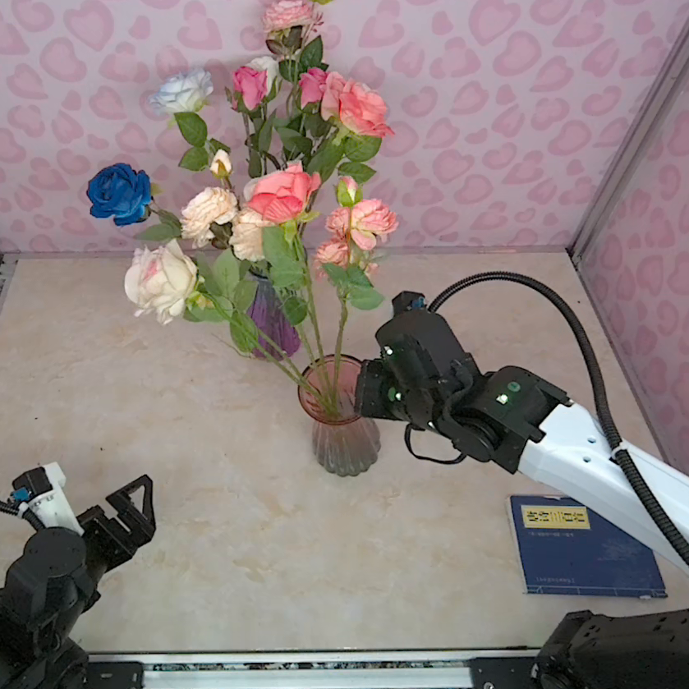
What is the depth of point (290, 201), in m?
0.648
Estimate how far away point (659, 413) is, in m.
1.045
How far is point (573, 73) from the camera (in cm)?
98.2
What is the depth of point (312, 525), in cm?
88.8
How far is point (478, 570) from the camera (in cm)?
84.7
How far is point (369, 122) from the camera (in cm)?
74.7
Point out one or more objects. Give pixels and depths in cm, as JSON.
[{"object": "hot pink rose", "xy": [310, 84], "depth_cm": 82.8}]
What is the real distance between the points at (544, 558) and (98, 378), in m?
0.736
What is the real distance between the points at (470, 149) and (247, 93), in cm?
47.7
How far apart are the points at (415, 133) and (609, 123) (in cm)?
32.8
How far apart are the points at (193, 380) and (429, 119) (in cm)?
60.0
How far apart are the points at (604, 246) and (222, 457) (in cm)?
84.8
